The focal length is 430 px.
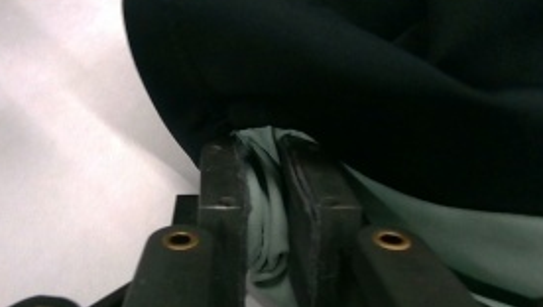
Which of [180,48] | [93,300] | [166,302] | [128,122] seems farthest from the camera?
[128,122]

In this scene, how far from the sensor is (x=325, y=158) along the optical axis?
0.08 meters

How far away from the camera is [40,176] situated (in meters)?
0.11

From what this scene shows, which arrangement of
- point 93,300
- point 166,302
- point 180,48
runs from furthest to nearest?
point 93,300
point 180,48
point 166,302

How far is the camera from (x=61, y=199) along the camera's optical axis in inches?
4.33

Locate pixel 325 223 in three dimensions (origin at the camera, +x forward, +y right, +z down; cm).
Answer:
(7.0, 0.8, 1.1)

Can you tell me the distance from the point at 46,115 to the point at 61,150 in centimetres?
1.4

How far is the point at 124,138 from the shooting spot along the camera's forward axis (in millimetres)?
120

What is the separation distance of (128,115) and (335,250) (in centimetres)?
7.9

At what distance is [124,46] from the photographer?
135mm

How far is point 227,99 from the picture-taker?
8.6cm

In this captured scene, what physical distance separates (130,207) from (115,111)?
0.103 ft

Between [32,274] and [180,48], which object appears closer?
[180,48]

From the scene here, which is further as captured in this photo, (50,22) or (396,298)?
(50,22)

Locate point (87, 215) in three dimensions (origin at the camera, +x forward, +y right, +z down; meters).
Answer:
(0.109, -0.049, 0.016)

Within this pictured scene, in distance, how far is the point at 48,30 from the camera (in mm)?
135

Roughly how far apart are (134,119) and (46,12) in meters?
0.06

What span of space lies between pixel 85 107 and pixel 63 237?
40mm

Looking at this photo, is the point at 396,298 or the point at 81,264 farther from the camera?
the point at 81,264

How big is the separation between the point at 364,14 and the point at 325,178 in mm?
50

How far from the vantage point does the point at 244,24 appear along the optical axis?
2.86 inches

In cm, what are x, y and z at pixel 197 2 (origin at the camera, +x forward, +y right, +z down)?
(7.2, -1.3, -2.6)

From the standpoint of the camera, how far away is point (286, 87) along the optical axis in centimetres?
7.8
